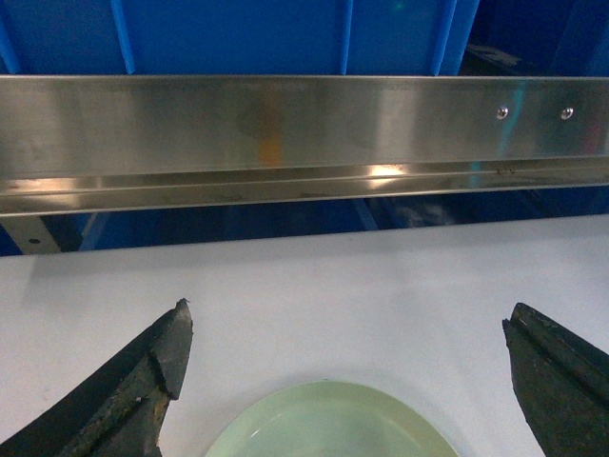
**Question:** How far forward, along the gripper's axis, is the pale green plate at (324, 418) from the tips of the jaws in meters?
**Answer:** Looks like 0.092 metres.

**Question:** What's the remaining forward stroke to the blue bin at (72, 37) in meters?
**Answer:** That'd be 0.174 metres.

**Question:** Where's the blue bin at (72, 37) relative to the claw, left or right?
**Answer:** Hmm, left.

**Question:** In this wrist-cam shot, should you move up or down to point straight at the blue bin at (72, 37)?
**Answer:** Head up to aim at the blue bin at (72, 37).

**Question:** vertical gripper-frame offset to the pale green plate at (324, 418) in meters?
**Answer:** Target offset 0.173 metres down.

